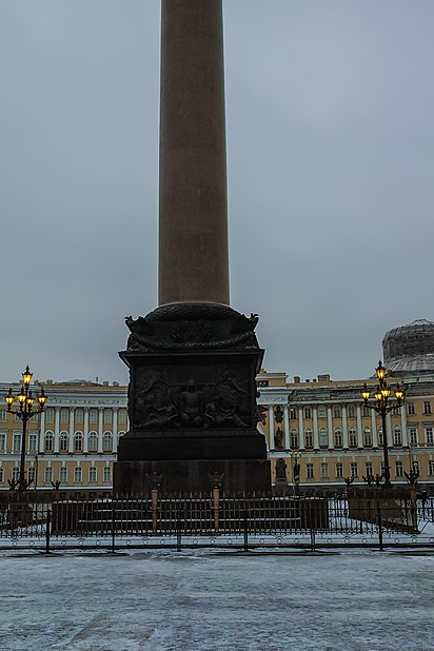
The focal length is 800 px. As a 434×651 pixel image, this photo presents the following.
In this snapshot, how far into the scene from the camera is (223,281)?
85.2ft

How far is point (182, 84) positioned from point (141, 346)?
9178 millimetres

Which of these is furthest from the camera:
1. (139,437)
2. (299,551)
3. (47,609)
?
(139,437)

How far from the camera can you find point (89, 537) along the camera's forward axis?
2188 cm

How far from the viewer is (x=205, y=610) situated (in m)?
9.44

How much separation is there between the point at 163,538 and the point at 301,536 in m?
3.85

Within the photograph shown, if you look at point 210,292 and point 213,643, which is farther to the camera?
point 210,292

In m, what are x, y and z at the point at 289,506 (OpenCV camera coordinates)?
(2.10, 5.28, 23.44)

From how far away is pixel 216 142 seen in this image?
26653 millimetres

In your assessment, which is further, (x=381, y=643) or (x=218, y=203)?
(x=218, y=203)

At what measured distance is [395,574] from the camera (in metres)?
13.6

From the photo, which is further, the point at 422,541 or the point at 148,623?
the point at 422,541

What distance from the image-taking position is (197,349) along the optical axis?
24.2 meters

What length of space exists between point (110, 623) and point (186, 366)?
15966mm

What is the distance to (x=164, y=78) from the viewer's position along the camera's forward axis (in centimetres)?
2741

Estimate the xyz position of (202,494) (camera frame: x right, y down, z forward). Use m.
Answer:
(-0.42, 4.88, 23.03)

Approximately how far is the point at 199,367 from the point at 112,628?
16277 millimetres

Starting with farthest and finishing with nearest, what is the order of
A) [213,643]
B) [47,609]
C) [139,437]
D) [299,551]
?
1. [139,437]
2. [299,551]
3. [47,609]
4. [213,643]

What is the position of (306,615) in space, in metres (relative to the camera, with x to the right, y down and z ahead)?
(1.00, 3.29, 9.11)

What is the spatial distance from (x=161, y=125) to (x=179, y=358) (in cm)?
845

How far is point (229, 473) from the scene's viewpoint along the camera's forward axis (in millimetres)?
23522

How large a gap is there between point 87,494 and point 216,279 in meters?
12.3

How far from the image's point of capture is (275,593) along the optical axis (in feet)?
36.4
